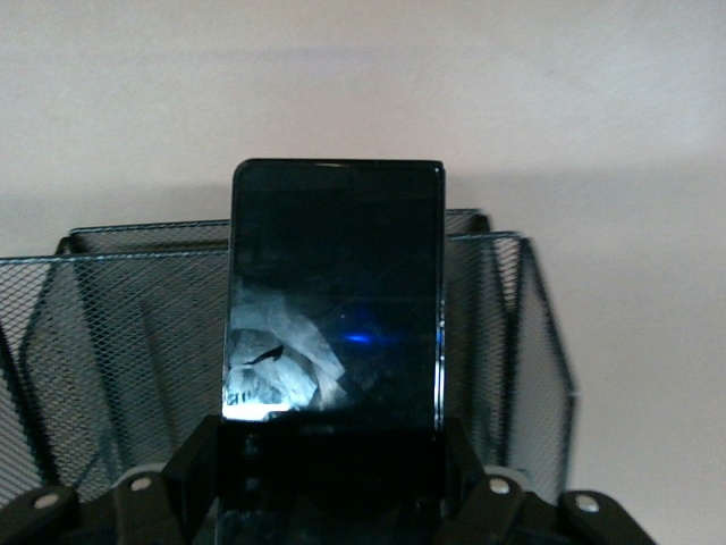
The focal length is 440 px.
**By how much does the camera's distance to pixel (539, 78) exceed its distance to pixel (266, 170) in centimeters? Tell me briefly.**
9.9 cm.

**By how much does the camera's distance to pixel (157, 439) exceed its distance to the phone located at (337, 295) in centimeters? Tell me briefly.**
14.7 cm.

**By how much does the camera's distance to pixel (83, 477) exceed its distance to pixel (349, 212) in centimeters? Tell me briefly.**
10.2 cm.

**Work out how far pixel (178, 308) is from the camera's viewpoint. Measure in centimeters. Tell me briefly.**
Estimated at 26.4 cm.

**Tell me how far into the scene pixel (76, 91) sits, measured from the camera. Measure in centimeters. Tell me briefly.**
Maybe 22.6 cm.

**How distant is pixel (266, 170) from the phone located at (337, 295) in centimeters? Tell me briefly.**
It's about 4.7 cm.

